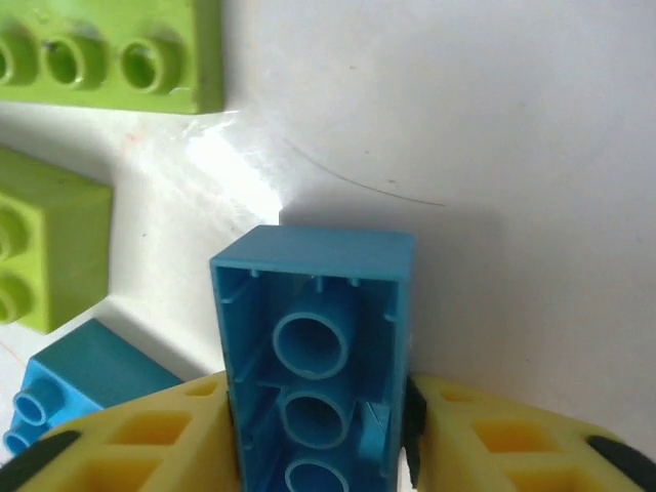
<question>If the picture were mirrored horizontally, on which side of the green brick at x=55, y=212 would the light blue lego at x=313, y=299 show up, left or right?</question>
<answer>Left.</answer>
<question>Nudge the light blue lego at x=313, y=299 a little rightward in the picture: are the green brick at x=55, y=212 and the light blue lego at x=313, y=299 then further apart or closer together?</question>
<answer>Further apart.</answer>
